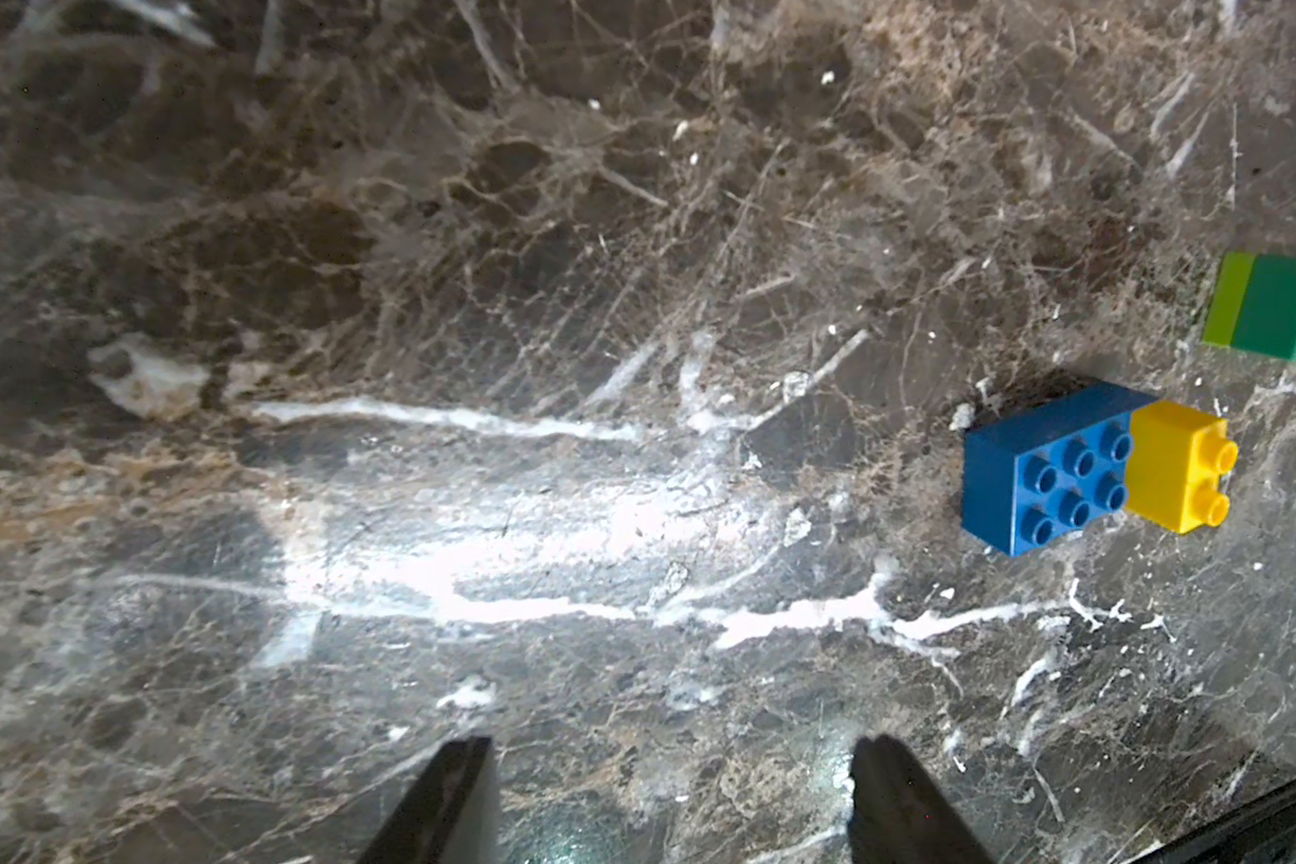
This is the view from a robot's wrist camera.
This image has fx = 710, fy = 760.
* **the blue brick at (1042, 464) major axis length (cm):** 5
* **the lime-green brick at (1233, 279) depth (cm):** 25
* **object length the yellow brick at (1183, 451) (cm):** 3
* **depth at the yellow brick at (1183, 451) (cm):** 21
